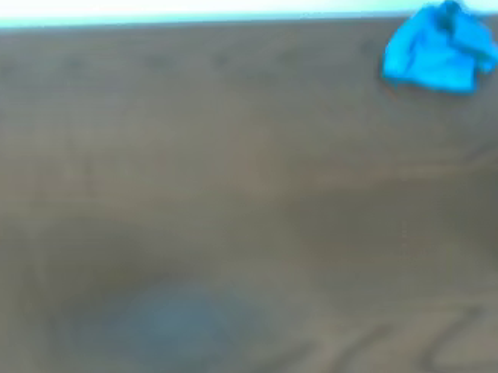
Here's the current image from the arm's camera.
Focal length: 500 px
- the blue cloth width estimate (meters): 0.142
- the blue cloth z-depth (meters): 0.721
